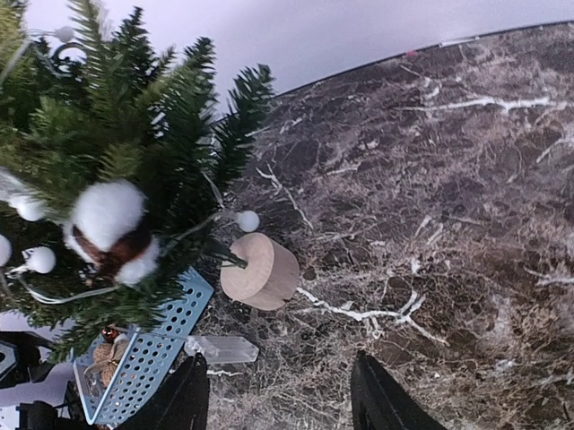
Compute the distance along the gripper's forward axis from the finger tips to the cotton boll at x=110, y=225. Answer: 0.051 m
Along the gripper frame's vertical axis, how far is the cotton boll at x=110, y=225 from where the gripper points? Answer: 0.028 m up
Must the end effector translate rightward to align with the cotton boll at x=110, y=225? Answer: no
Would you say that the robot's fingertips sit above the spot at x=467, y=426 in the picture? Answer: yes
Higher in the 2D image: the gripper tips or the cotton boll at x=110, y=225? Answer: the cotton boll at x=110, y=225
